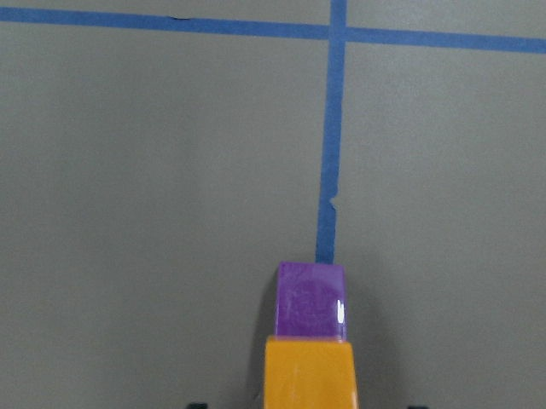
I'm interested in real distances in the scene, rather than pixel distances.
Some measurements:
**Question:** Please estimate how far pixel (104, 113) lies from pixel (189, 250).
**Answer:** about 0.094 m

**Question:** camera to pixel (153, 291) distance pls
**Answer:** about 0.203 m

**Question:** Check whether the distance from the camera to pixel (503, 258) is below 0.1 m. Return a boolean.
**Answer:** false

